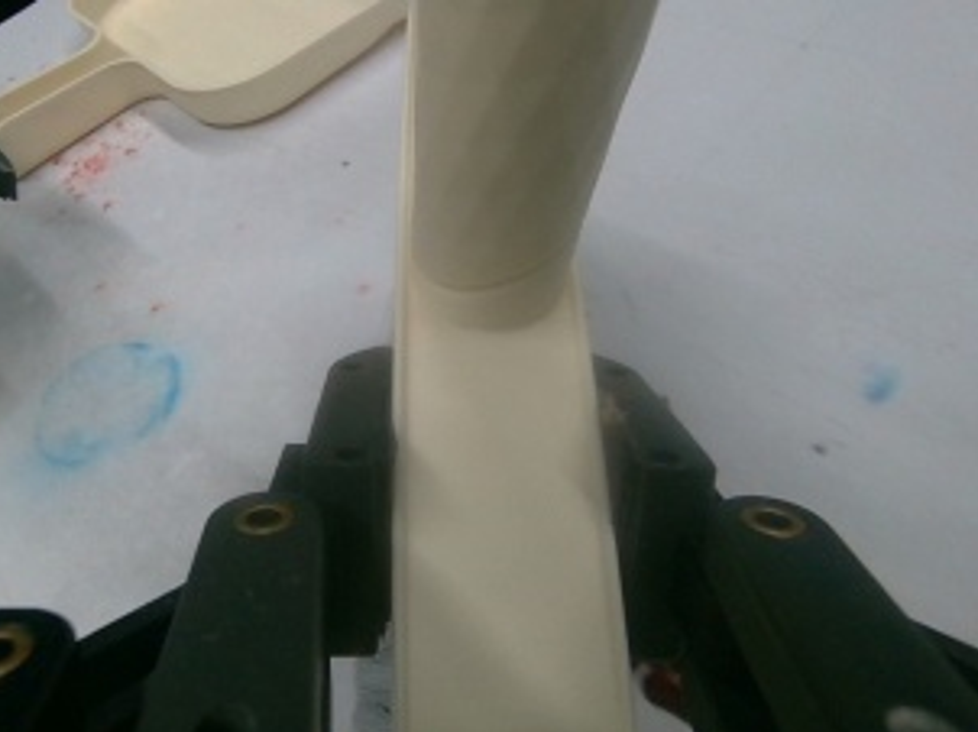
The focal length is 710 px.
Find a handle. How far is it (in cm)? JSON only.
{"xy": [34, 121], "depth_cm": 29.0}
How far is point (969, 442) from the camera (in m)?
0.152
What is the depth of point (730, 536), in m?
0.070
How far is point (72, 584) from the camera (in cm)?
18.2
